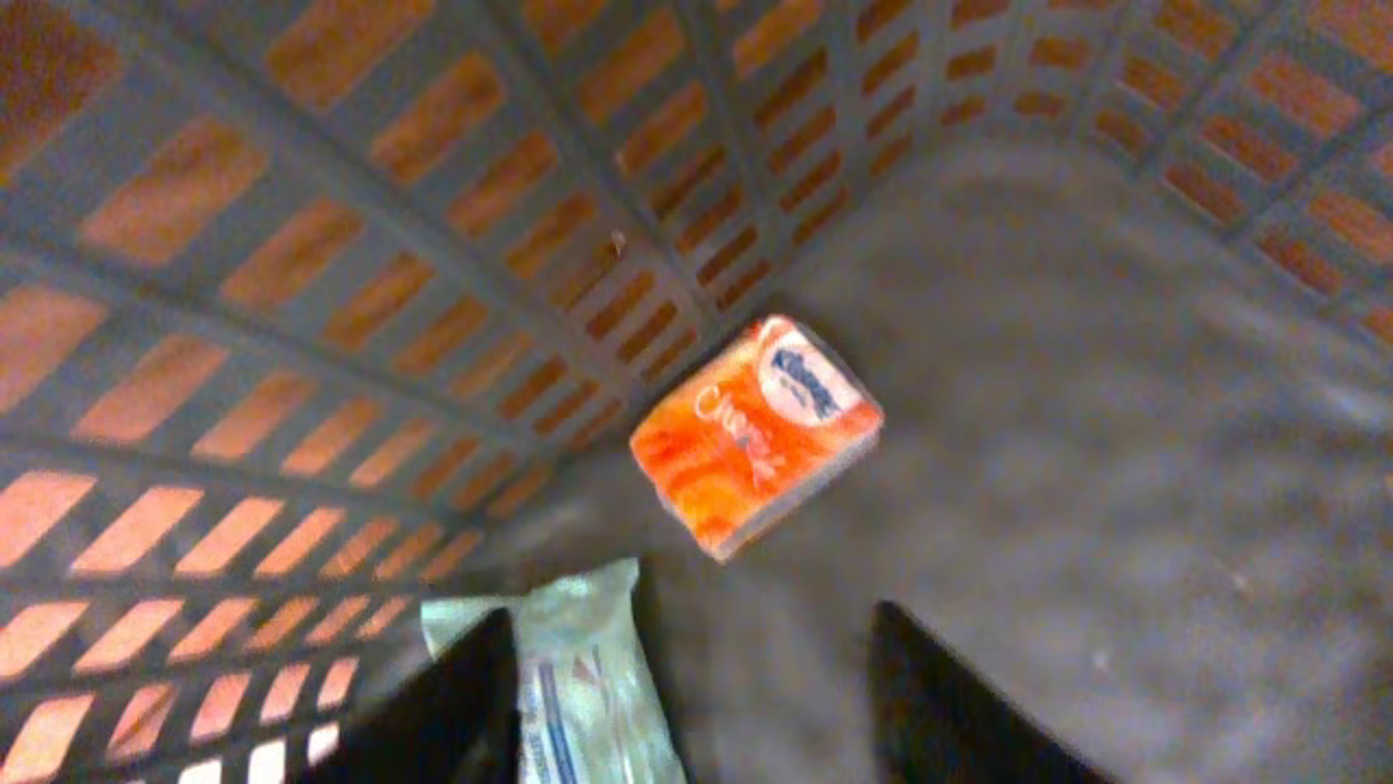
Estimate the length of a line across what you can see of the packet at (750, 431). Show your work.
Physical size ≈ 5.6 cm
Endpoints: (701, 371), (806, 498)
Size in pixels = √((806 - 701)² + (498 - 371)²) = 165 px
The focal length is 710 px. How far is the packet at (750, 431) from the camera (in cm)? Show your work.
Distance = focal length × physical size / size in pixels = 710 × 5.6 / 165 = 24.1 cm
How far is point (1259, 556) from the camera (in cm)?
21.7
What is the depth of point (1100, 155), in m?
0.248
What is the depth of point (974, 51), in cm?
22.4
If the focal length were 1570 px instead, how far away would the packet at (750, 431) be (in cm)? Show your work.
Distance = focal length × physical size / size in pixels = 1570 × 5.6 / 165 = 53.3 cm
